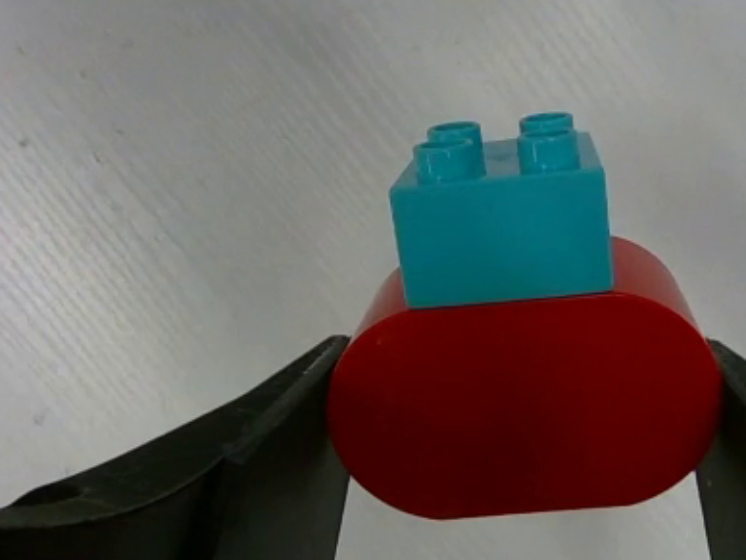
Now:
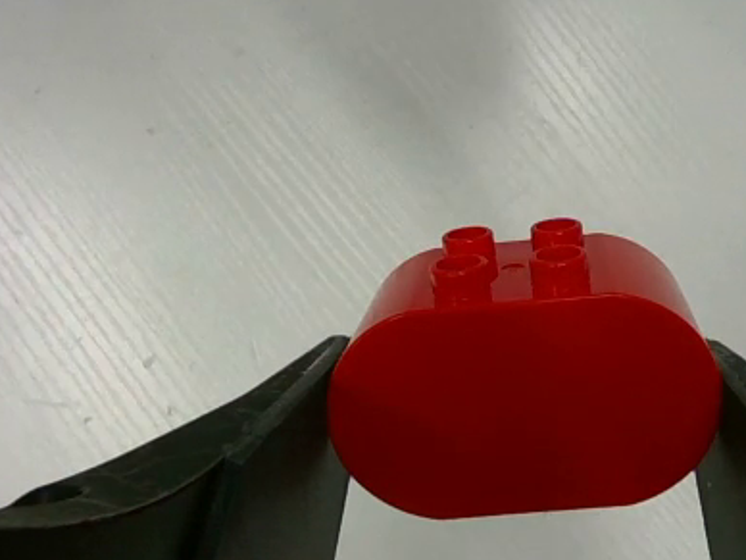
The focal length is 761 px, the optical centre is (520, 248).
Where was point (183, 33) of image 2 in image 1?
[58, 21]
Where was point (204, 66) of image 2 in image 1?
[87, 62]
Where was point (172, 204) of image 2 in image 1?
[57, 232]
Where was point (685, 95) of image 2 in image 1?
[667, 94]
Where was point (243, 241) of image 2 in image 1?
[145, 275]
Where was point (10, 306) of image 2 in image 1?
out of view
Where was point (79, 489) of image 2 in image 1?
on the gripper
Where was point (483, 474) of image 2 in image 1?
moved
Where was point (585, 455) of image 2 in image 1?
moved
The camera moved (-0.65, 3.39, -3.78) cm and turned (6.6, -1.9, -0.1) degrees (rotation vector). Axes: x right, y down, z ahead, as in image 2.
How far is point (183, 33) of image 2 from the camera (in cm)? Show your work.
Same point in image 1: (58, 21)
Lens distortion: small
Corrected for the turn = (58, 21) rotated by (-6.6, 1.9, 0.1) degrees = (104, 116)
Disparity in y = 116 - 33 = 83 px
Pixels from centre = 116 - 248 = -132 px
Depth = (focal length * move down - pixels from centre * move ahead) / disparity = (761 * 3.39 - (-132) * (-3.78)) / 83 = (2579.79 - 498.96) / 83 = 2080.83 / 83 = 25.1 cm
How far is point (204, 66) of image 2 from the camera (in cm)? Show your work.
Same point in image 1: (87, 62)
Lens distortion: small
Corrected for the turn = (87, 62) rotated by (-6.6, 1.9, 0.1) degrees = (129, 154)
Disparity in y = 154 - 66 = 88 px
Pixels from centre = 154 - 248 = -94 px
Depth = (focal length * move down - pixels from centre * move ahead) / disparity = (761 * 3.39 - (-94) * (-3.78)) / 88 = (2579.79 - 355.32) / 88 = 2224.47 / 88 = 25.3 cm
